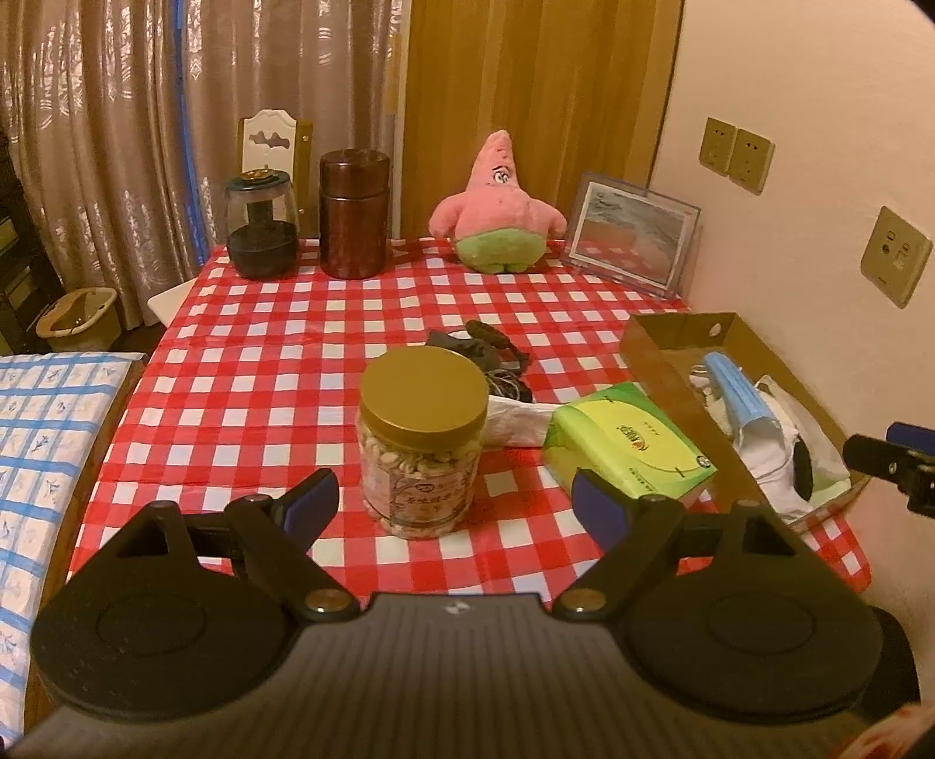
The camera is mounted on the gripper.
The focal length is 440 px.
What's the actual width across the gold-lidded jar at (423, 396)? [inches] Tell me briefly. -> 3.5 inches
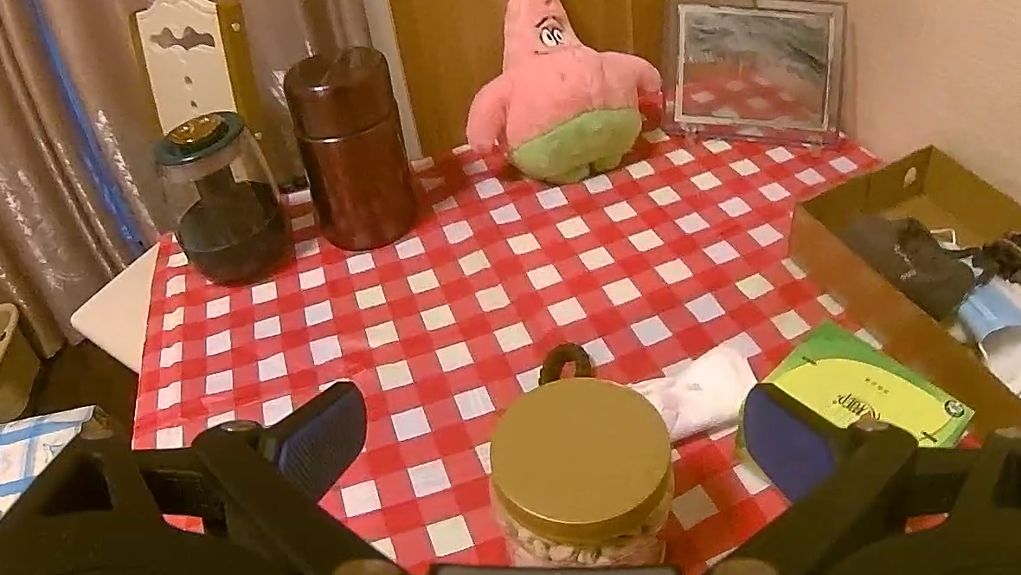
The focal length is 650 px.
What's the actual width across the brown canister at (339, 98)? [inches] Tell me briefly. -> 4.1 inches
